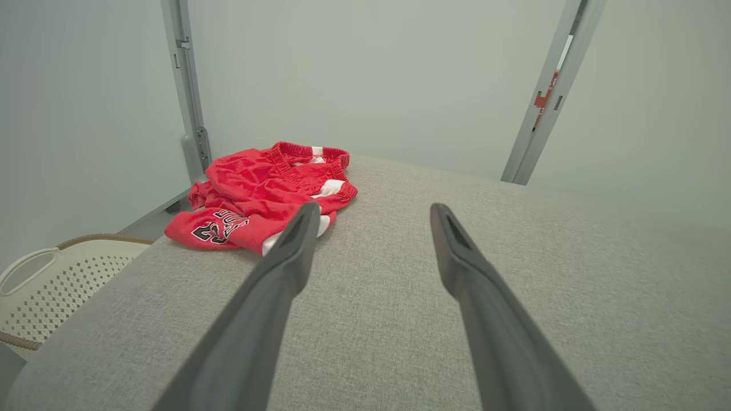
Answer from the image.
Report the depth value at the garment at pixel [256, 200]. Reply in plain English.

The z-distance from the camera to the garment at pixel [256, 200] is 29.8 cm.

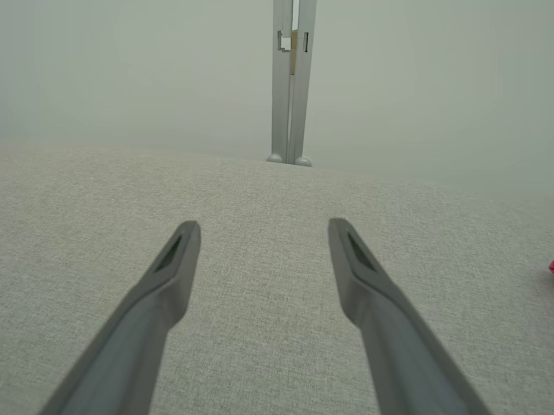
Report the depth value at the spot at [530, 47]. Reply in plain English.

The z-distance from the camera to the spot at [530, 47] is 54.4 cm.

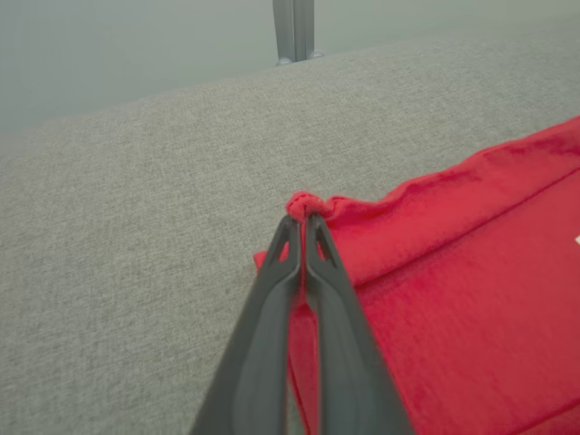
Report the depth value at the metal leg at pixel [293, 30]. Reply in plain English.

The z-distance from the camera to the metal leg at pixel [293, 30] is 52.5 cm.

